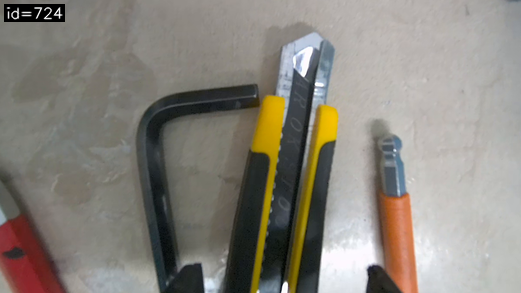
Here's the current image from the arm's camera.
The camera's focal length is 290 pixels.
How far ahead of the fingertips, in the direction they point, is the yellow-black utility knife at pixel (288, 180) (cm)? 2.2 cm
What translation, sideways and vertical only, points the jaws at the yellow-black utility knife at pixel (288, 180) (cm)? Right: 0.3 cm, up: 2.3 cm
